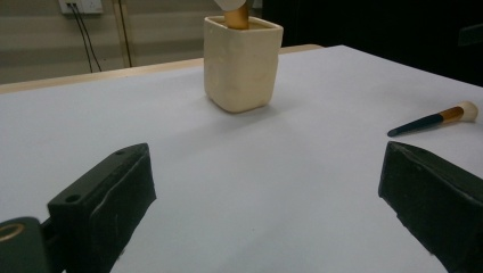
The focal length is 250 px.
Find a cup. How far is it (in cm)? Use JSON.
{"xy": [242, 61], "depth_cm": 28.9}
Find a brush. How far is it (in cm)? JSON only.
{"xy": [432, 120], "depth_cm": 34.4}
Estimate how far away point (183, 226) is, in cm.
18.9
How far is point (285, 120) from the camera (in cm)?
33.6
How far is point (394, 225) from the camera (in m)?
0.206
